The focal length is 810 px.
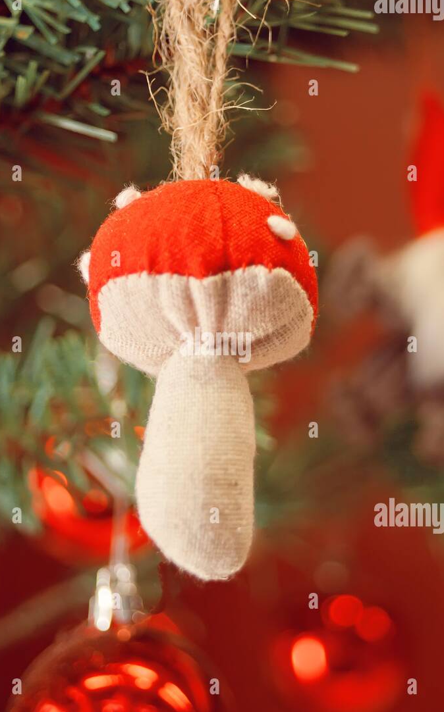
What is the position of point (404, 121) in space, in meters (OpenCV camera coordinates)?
(0.18, -0.23, 0.80)

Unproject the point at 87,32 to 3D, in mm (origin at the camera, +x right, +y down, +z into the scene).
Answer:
(-58, -139, 350)

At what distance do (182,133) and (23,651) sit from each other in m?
0.57

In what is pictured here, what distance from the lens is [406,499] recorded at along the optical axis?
556 millimetres

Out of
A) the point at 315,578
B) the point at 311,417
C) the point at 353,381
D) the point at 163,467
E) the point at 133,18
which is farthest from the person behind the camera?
the point at 315,578

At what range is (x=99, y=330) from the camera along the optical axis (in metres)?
0.24

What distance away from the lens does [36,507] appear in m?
0.38

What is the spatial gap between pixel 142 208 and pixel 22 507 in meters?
0.18

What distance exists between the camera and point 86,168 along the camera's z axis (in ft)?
1.31

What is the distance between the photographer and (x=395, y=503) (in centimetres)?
62

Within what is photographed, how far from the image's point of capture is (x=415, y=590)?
30.1 inches

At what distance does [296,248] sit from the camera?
23cm

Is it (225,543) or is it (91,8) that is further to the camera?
(91,8)

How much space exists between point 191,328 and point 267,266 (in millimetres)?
27

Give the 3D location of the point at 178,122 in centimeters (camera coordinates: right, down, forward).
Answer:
(-1, -7, 25)

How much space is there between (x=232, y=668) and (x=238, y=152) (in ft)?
1.66

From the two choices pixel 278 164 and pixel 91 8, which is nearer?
pixel 91 8

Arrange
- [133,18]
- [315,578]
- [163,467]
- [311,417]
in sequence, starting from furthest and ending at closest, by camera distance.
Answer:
1. [315,578]
2. [311,417]
3. [133,18]
4. [163,467]

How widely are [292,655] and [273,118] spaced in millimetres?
376

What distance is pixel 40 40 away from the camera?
33 centimetres

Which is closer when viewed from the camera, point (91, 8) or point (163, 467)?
point (163, 467)

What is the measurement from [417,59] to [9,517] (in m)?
0.58

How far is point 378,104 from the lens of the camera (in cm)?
80
